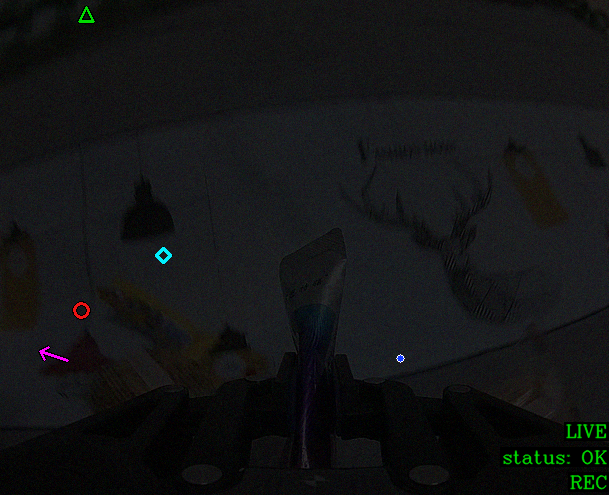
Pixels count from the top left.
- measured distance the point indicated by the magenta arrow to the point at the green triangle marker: 378 millimetres
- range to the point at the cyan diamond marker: 351 millimetres
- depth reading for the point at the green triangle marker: 343 millimetres
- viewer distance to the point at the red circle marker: 323 millimetres
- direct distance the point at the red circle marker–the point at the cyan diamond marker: 99 millimetres
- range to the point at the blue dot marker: 273 millimetres
